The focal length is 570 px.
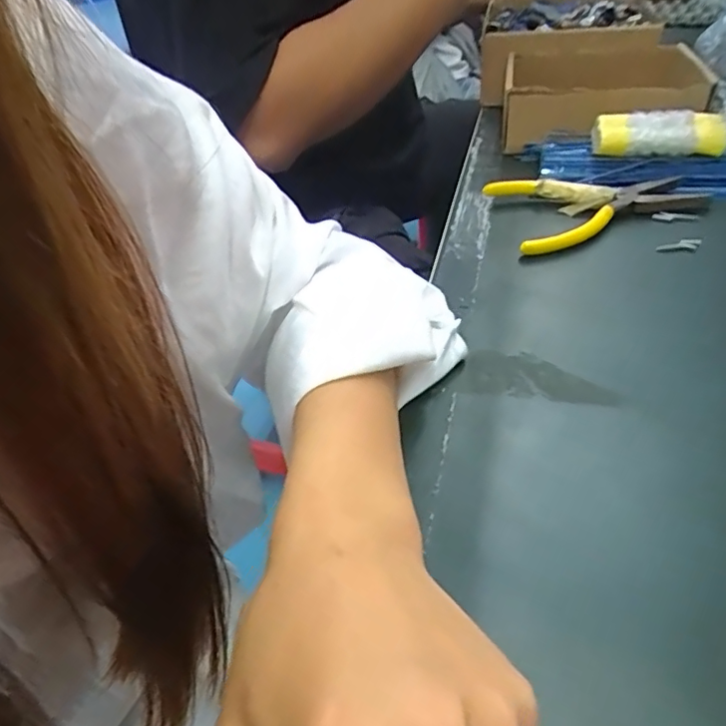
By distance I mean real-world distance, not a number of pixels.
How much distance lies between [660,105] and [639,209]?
9.5cm

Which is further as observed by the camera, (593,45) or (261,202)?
(593,45)

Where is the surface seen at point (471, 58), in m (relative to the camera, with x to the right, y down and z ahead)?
(0.226, -0.637, 1.196)

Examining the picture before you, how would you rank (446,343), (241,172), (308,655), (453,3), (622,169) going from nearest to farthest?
(308,655)
(241,172)
(446,343)
(622,169)
(453,3)

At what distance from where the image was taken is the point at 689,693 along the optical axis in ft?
1.57

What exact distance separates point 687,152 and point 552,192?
0.10 m

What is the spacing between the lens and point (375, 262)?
1.004 ft

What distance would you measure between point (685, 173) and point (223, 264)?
1.172ft

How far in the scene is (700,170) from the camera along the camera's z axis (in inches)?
16.62

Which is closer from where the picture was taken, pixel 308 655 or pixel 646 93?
pixel 308 655

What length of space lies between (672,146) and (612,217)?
0.262 ft

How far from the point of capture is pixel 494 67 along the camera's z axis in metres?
0.56

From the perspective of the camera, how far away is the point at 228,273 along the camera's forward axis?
0.25m

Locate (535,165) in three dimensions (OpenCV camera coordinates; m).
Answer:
(0.148, -0.170, 0.493)

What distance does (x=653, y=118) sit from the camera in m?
0.42

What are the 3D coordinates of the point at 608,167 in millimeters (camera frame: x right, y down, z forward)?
(187, -149, 436)

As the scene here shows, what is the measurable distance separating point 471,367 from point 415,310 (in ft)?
0.17

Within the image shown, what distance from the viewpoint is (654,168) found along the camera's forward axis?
43.1 cm

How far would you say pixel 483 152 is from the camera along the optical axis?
0.52m

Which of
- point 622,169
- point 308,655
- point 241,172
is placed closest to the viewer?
point 308,655

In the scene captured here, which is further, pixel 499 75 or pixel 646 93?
pixel 499 75

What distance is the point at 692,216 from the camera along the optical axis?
1.305ft
